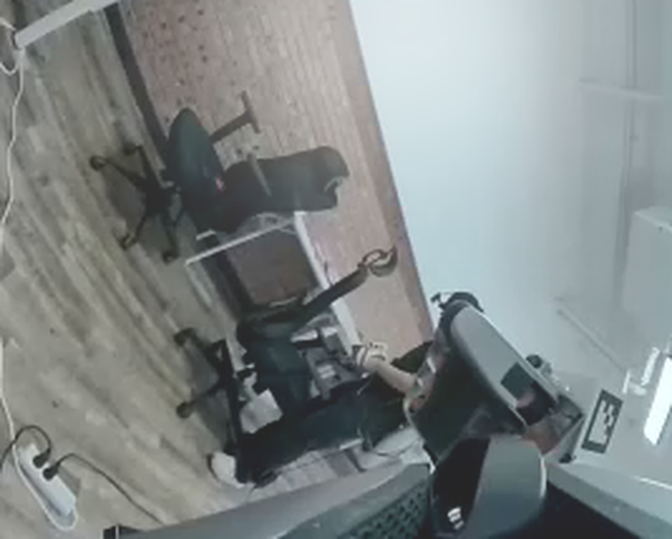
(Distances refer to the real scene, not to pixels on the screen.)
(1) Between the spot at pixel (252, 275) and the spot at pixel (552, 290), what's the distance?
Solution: 8.8 ft.
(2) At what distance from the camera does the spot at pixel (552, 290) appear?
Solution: 10.7 ft.
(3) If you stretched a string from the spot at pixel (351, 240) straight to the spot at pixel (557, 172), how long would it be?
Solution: 5.7 ft.
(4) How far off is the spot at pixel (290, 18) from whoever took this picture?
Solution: 7.2 ft.
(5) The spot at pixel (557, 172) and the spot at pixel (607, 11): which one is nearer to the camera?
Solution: The spot at pixel (607, 11).
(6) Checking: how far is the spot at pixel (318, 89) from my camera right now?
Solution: 8.0 ft.
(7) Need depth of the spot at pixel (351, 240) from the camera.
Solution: 9.8 ft.
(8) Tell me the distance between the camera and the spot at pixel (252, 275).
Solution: 9.0 ft.
